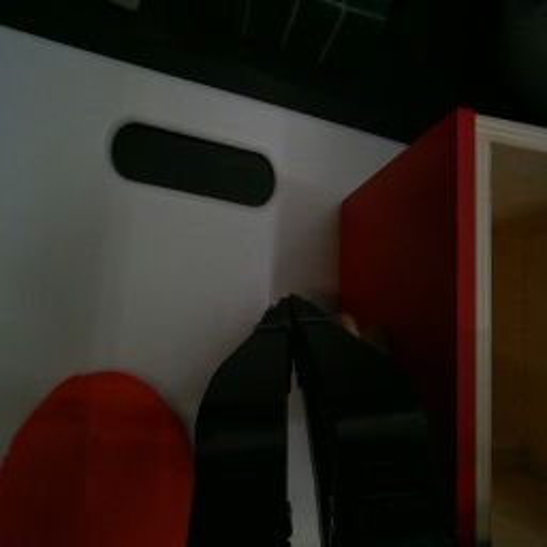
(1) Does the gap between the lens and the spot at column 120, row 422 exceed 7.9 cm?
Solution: yes
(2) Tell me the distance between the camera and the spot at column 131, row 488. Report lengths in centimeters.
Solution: 16.5 cm
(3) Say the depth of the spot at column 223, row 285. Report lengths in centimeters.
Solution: 19.2 cm
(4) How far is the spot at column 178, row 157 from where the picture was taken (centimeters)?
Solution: 19.3 cm
